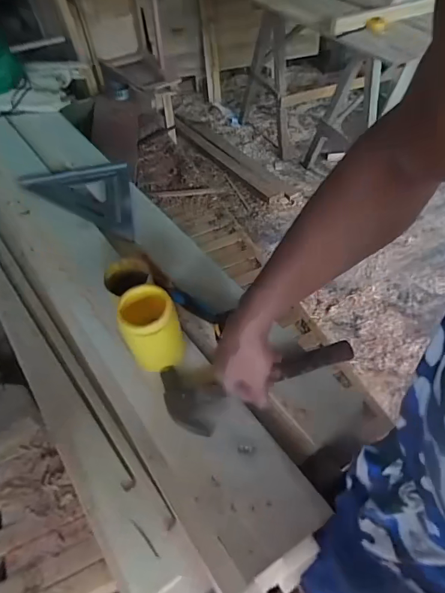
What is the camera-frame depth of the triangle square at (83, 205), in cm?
100.3
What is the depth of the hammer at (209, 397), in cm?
64.7
